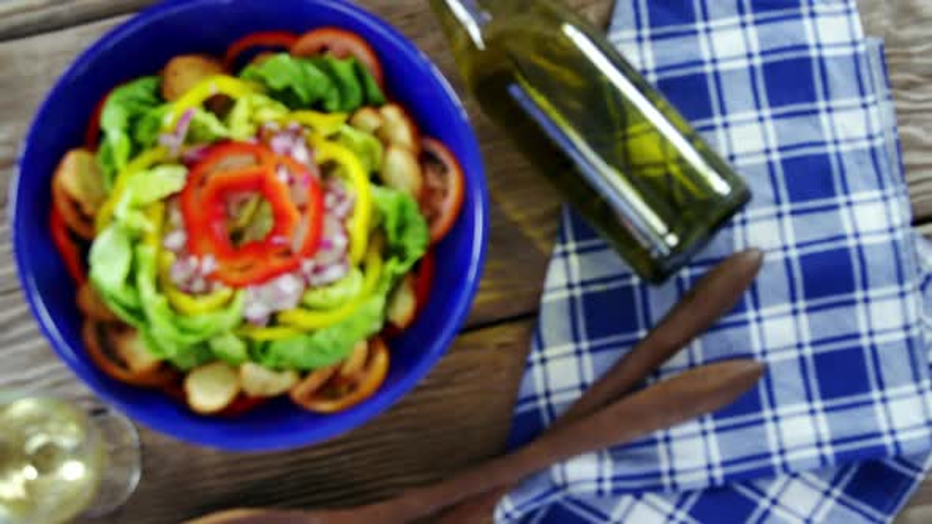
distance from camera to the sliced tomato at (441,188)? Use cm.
91.4cm
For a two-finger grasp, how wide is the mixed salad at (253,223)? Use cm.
21.3cm
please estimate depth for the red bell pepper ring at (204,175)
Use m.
0.878m
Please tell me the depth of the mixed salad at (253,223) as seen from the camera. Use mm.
886mm
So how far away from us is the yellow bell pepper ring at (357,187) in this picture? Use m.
0.877m
